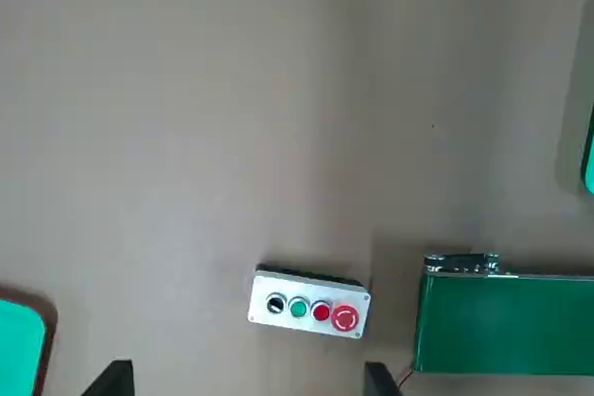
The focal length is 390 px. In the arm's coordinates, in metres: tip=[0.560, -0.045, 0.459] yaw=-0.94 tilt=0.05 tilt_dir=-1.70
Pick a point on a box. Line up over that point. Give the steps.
Box: at (310, 303)
Spot straight below the gripper: (261, 226)
Offset right in the picture ≈ 0.068 m
Offset up in the picture ≈ -0.103 m
Picture right, in the arm's axes = (cos(yaw), sin(yaw)) = (cos(-0.94), sin(-0.94)) = (0.590, -0.808)
Picture up, in the arm's axes = (-sin(yaw), cos(yaw)) = (0.808, 0.590)
Move = offset right * picture right + offset up * picture up = 0.068 * (0.590, -0.808) + (-0.103) * (0.808, 0.590) = (-0.043, -0.116) m
New position = tip + move = (0.560, -0.045) + (-0.043, -0.116) = (0.517, -0.161) m
Length of the move = sqrt((-0.043)^2 + (-0.116)^2) = 0.124 m
Lined up before the move (within 0.02 m)? 0.124 >= 0.02, so no
